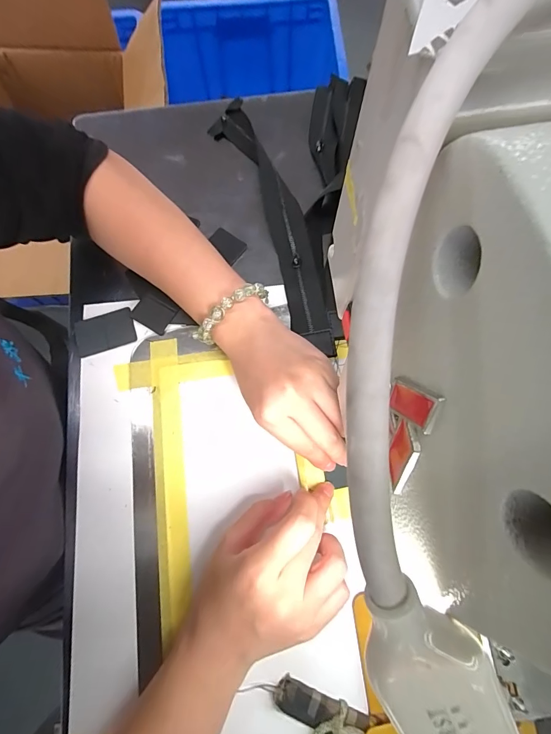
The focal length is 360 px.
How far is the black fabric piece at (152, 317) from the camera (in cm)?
32.5
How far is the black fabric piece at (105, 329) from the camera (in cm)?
32.1
